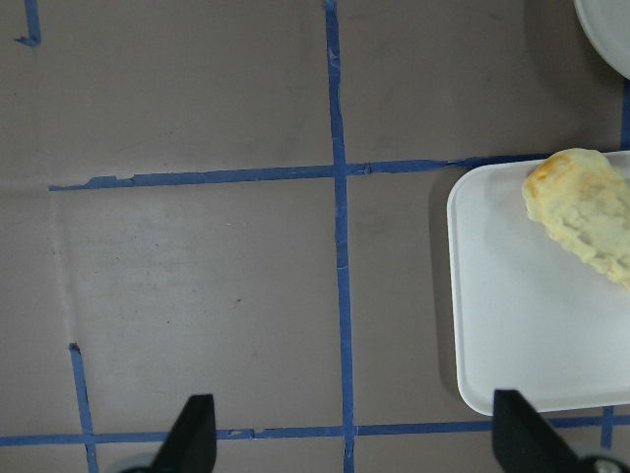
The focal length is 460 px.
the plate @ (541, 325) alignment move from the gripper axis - Right 185 millimetres and down 42 millimetres
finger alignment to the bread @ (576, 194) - Right 180 millimetres and up 73 millimetres
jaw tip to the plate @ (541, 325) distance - 304 millimetres
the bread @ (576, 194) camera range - 338 millimetres
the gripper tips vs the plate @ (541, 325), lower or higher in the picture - Lower
